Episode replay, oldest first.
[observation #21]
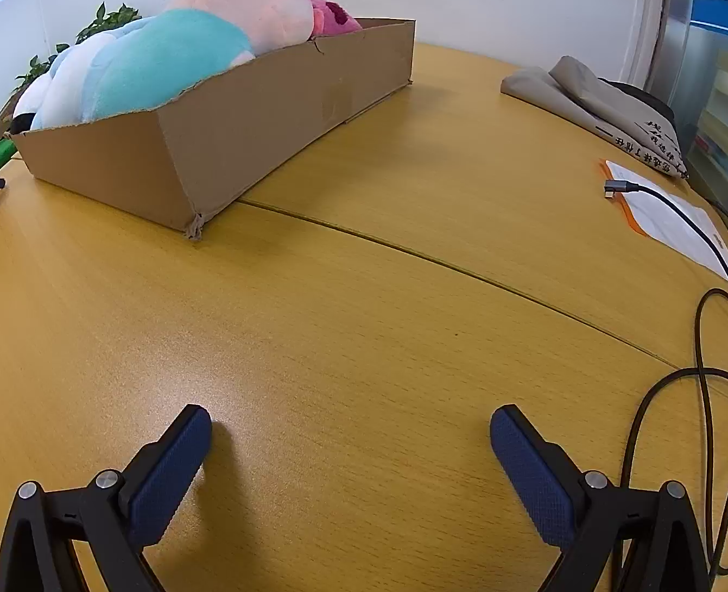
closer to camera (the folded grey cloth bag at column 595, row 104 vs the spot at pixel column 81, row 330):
The spot at pixel column 81, row 330.
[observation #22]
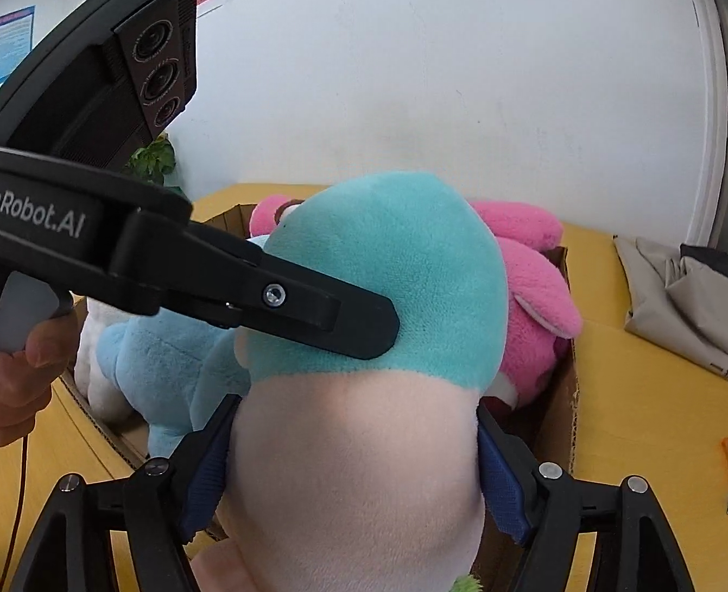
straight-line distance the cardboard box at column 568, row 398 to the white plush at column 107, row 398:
34.5 cm.
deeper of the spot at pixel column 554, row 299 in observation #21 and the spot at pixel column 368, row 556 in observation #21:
The spot at pixel column 554, row 299 in observation #21.
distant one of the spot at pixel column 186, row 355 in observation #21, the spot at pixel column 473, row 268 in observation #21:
The spot at pixel column 473, row 268 in observation #21.
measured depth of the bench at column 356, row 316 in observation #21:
14.0 cm.
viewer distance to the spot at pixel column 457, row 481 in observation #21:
9.8 cm.
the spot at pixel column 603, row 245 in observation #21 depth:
17.9 cm.
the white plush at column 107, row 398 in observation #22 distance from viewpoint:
21.0 cm.
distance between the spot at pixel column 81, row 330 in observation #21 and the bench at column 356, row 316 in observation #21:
14.8 cm.
